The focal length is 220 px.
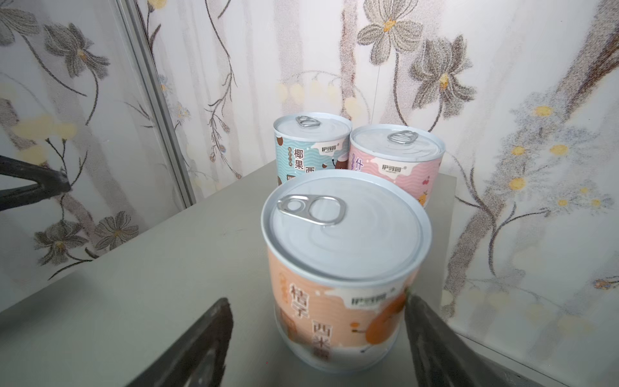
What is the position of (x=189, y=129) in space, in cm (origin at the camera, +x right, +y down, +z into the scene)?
(-37.5, -15.3, 63.5)

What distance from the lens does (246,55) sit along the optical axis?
1.480 ft

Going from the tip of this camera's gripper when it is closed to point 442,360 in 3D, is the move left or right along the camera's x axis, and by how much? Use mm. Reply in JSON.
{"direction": "right", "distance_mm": 38}

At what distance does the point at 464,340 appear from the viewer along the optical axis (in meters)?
0.461

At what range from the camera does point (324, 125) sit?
0.211 metres

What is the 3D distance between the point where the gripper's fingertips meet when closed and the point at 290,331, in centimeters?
2.0

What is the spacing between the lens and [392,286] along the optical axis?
3.03 inches

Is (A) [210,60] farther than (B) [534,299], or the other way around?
(A) [210,60]

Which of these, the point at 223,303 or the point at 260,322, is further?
the point at 260,322

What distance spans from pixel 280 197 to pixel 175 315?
0.088 meters

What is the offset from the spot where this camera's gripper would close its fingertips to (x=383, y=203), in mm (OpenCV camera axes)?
(34, -42, 16)

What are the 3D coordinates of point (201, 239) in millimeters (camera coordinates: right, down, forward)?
(-91, 39, 170)

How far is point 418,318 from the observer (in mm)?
80

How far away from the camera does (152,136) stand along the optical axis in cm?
64.1

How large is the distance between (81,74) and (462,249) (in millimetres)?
872

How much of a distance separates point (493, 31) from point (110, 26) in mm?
757

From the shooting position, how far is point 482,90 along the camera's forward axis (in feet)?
0.995

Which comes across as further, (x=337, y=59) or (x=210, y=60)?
(x=210, y=60)

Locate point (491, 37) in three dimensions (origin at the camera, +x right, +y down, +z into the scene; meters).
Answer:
(0.220, -0.177, 0.278)

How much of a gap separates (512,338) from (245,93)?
2.376ft

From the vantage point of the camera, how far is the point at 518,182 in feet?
1.075

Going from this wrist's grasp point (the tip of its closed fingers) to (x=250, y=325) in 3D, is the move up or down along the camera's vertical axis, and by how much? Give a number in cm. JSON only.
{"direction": "down", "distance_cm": 2.1}

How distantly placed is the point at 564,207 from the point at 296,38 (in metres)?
0.488

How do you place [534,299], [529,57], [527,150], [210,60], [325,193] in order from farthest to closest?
[210,60]
[534,299]
[527,150]
[529,57]
[325,193]

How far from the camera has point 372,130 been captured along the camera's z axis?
203 mm

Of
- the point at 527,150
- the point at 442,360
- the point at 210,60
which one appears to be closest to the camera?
the point at 442,360

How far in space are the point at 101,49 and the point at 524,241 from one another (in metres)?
0.930
